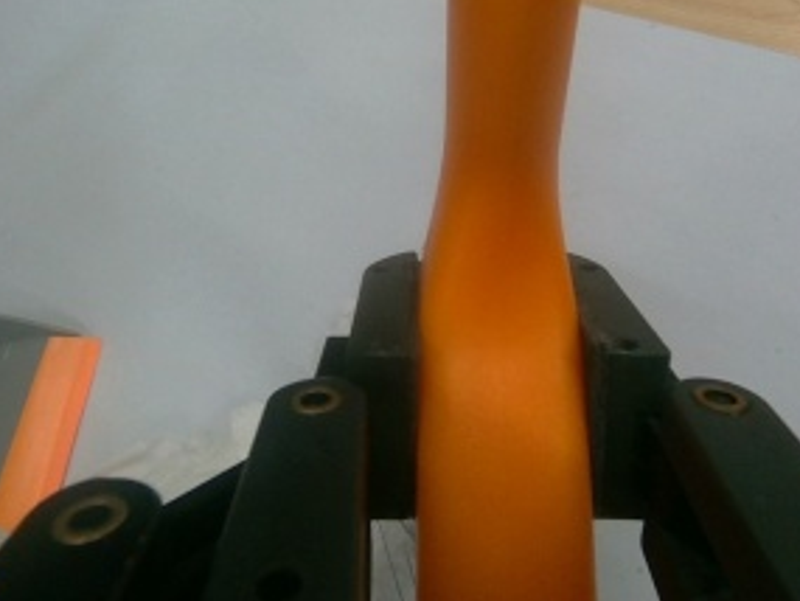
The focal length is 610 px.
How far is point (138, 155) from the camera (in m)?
0.255
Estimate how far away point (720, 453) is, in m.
0.061
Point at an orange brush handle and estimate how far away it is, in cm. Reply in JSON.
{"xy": [503, 425], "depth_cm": 7.4}
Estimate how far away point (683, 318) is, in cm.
18.0
